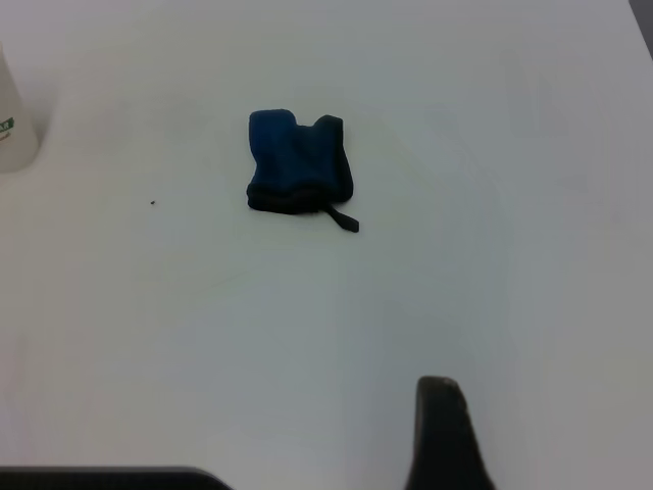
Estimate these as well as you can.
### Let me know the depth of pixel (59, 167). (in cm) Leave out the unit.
61.1

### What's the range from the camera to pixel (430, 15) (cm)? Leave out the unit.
71.7

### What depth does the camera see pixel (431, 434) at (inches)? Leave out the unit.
4.0

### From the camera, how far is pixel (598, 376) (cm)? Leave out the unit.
48.4

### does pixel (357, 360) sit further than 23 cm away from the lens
yes

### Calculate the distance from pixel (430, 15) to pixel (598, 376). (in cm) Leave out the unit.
44.4

